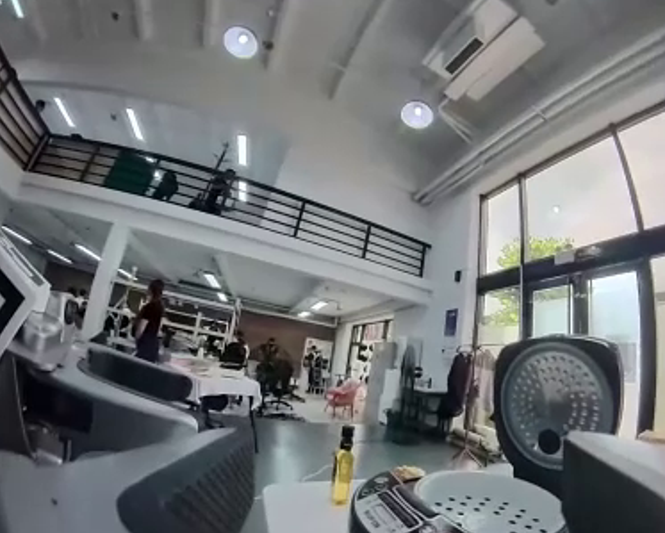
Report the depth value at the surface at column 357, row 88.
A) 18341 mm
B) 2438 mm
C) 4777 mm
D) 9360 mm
C) 4777 mm
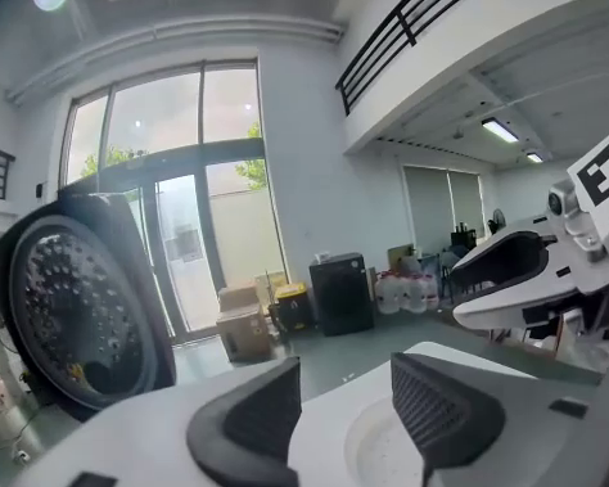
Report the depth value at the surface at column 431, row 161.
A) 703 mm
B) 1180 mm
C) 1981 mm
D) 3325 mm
D) 3325 mm
